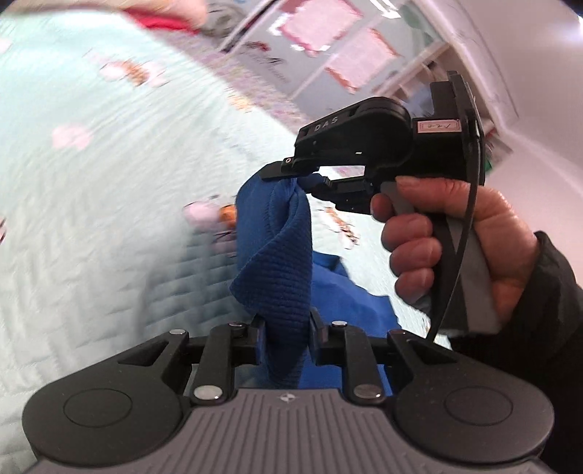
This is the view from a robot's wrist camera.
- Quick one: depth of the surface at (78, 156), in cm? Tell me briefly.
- About 21.1 centimetres.
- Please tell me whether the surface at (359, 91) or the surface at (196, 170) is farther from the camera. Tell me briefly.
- The surface at (359, 91), by depth.
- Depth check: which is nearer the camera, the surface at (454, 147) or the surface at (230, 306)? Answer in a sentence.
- That would be the surface at (454, 147).
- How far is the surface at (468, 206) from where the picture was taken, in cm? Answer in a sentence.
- I'd say 12.1 centimetres.
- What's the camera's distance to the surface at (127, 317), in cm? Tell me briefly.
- Around 17.0 centimetres.
